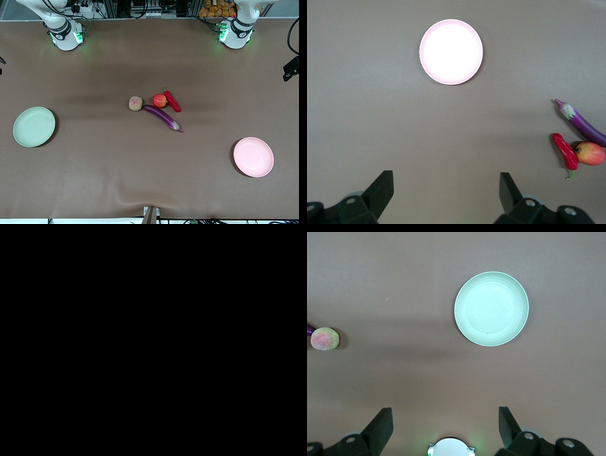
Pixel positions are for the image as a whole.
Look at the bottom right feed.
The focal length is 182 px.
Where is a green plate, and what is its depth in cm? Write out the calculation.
Location: (491, 309)
Edges: (453, 309), (529, 309)
Size in pixels = 529 - 453 = 76 px
Actual size: about 23.2 cm
Distance = focal length * actual size / size in pixels = 182 * 23.2 / 76 = 55.6 cm
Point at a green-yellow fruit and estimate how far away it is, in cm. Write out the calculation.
Location: (324, 338)
Edges: (324, 327), (324, 350)
Size in pixels = 350 - 327 = 23 px
Actual size: about 7.5 cm
Distance = focal length * actual size / size in pixels = 182 * 7.5 / 23 = 59.3 cm
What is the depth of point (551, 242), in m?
0.51
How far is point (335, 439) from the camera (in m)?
0.75
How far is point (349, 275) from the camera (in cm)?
57.4
